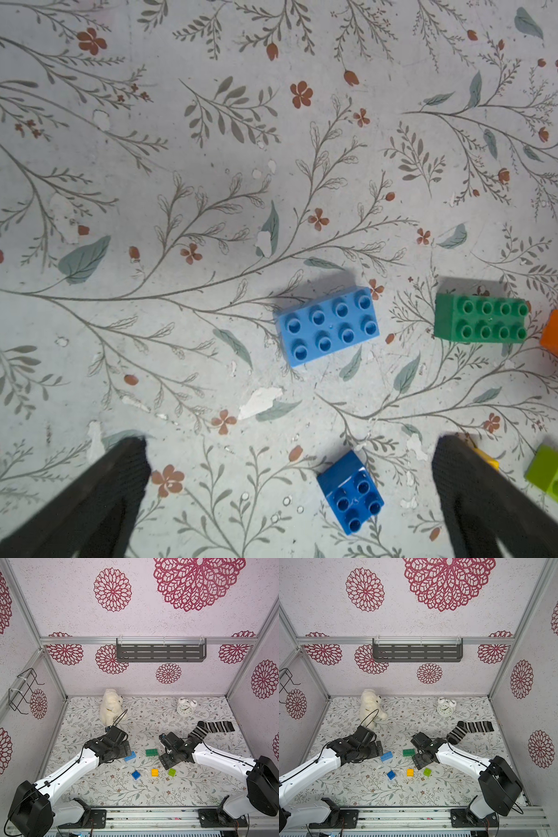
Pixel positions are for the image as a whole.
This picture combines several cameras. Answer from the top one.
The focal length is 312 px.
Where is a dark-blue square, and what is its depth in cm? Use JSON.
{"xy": [350, 493], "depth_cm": 20.6}
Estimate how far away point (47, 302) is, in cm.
18.1
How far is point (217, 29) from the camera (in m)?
0.199
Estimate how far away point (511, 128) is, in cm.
24.9
